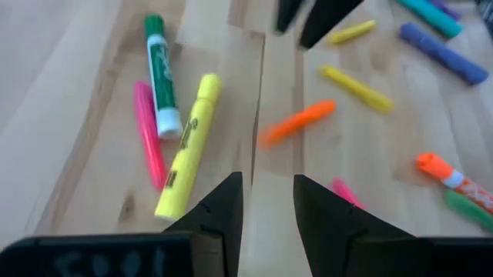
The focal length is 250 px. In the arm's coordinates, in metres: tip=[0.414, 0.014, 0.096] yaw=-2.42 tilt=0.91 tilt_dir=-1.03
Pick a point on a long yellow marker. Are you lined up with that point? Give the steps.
Long yellow marker: at (189, 145)
Where the gripper would land if lowered straight down: (236, 225)
Offset right in the image ≈ -0.039 m
Offset up in the image ≈ 0.048 m
Image right, in the arm's axes = (cos(yaw), sin(yaw)) = (cos(-2.42), sin(-2.42)) = (-0.751, -0.661)
Image up, in the arm's axes = (-sin(yaw), cos(yaw)) = (0.661, -0.751)
Move = offset right · image right + offset up · image up = -0.039 · (-0.751, -0.661) + 0.048 · (0.661, -0.751) = (0.061, -0.010) m
Target = tip + move = (0.414, 0.014) + (0.061, -0.010) = (0.475, 0.004) m
Distance to move = √(0.061² + (-0.010)²) = 0.062 m
Lined up (within 0.02 m)? 0.062 ≥ 0.02, so no
